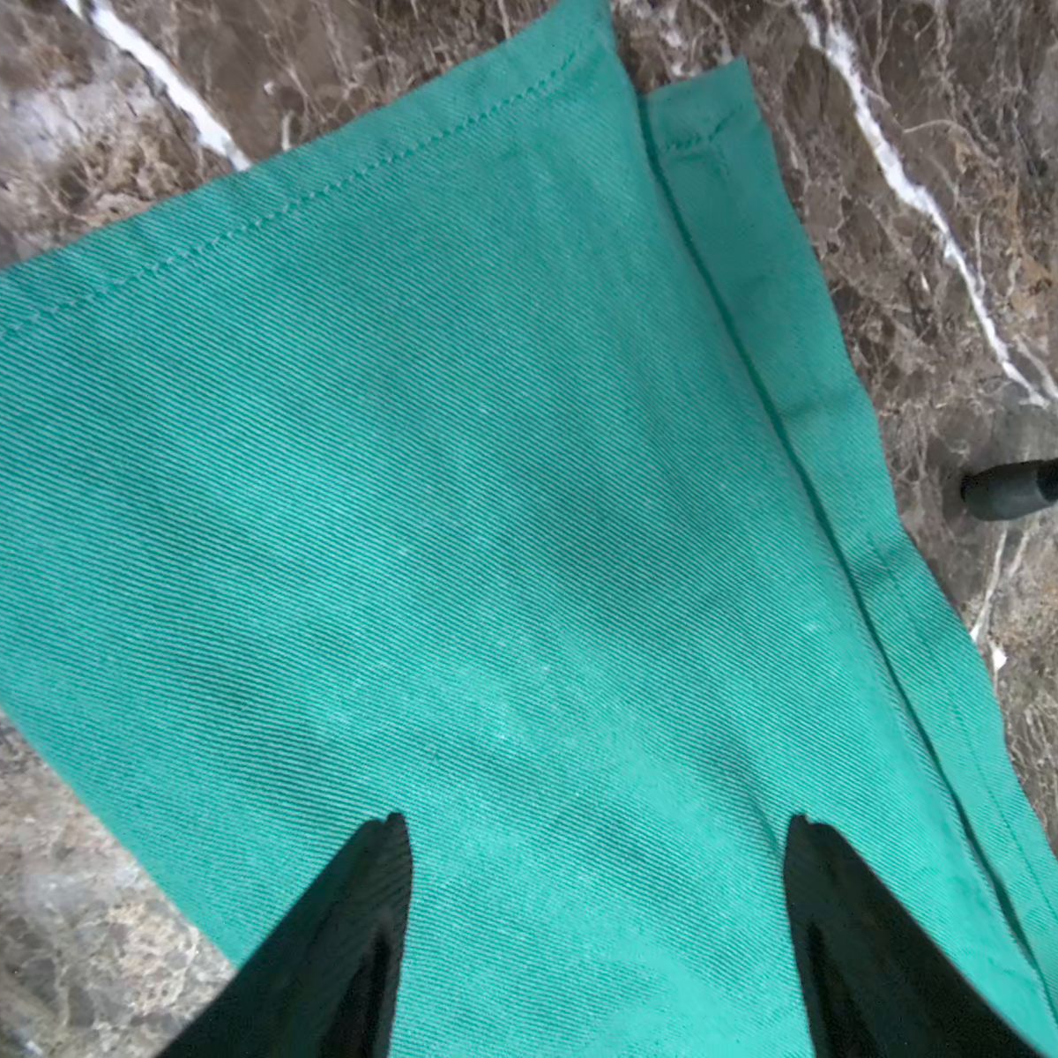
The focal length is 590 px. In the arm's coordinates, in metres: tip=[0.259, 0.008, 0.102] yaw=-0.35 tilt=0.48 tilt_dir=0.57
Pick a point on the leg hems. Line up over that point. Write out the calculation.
Leg hems: pixel (234, 240)
Where the gripper would land: (528, 680)
Error right in the image ≈ -0.071 m
Error up in the image ≈ 0.111 m
Image right, in the arm's axes = (cos(yaw), sin(yaw)) = (cos(-0.35), sin(-0.35)) = (0.939, -0.343)
Image up, in the arm's axes = (-sin(yaw), cos(yaw)) = (0.343, 0.939)
Move = error right × image right + error up × image up = -0.071 × (0.939, -0.343) + 0.111 × (0.343, 0.939) = (-0.029, 0.129) m
New position = tip + move = (0.259, 0.008) + (-0.029, 0.129) = (0.230, 0.137) m
Distance to move = √((-0.029)² + 0.129²) = 0.132 m
Lined up already (within 0.02 m)? 0.132 ≥ 0.02, so no
